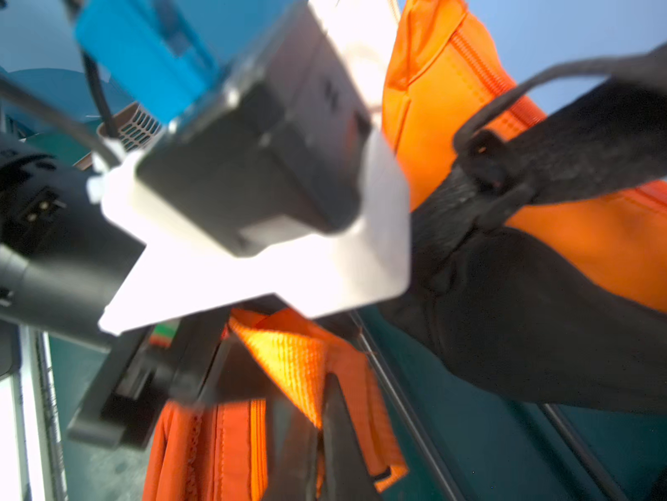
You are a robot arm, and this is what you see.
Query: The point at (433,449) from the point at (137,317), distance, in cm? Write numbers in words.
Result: Thirty-six centimetres
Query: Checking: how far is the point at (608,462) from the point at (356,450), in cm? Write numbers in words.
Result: Fifty centimetres
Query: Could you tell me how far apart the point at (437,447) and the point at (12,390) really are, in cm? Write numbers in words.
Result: Forty-nine centimetres
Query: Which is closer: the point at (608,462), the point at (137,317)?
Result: The point at (137,317)
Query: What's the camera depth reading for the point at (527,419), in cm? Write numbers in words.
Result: Thirty-eight centimetres
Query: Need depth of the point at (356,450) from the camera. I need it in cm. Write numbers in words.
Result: Seven centimetres
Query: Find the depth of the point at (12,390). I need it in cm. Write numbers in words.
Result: Twenty-nine centimetres
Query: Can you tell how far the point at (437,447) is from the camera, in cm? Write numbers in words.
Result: Thirty-five centimetres
